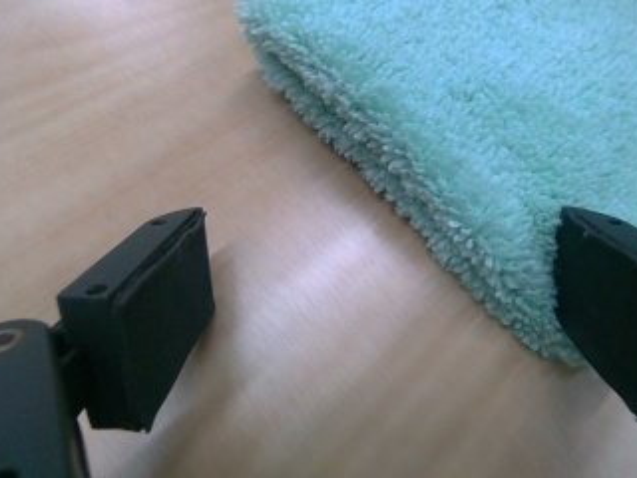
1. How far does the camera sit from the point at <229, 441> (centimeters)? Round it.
9 cm.
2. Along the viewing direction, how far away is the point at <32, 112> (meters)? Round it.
0.13 m.
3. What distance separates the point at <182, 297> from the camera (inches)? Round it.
3 in.
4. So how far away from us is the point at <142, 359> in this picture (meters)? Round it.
0.07 m.
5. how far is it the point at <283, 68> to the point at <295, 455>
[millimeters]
88 mm.
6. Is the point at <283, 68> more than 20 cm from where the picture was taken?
No.
